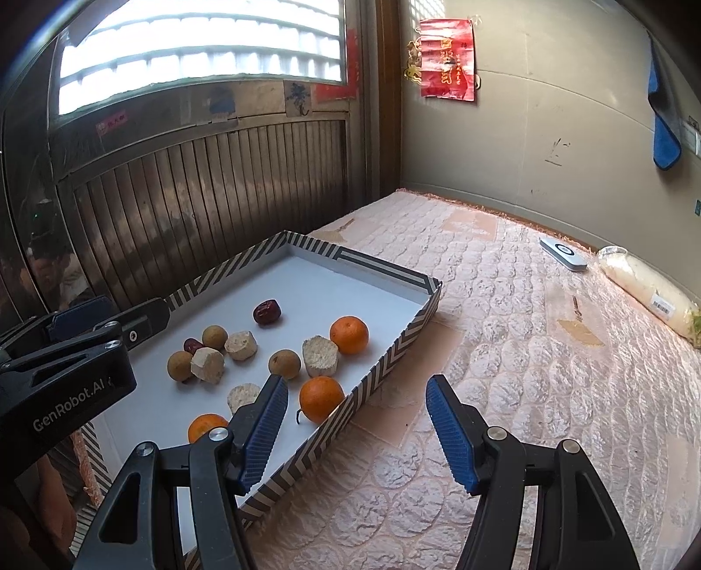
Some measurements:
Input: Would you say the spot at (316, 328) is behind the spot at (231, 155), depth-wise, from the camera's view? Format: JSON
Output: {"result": false}
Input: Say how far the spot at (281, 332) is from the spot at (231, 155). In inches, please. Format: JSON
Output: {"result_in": 12.9}
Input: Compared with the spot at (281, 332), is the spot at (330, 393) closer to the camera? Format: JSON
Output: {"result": true}
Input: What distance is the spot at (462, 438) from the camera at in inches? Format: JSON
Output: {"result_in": 2.8}
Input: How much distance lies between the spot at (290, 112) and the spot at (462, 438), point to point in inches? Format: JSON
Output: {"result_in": 21.8}
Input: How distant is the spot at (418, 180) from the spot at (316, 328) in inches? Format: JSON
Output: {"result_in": 27.8}
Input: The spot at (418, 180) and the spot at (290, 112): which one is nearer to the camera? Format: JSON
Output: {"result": "spot at (290, 112)"}
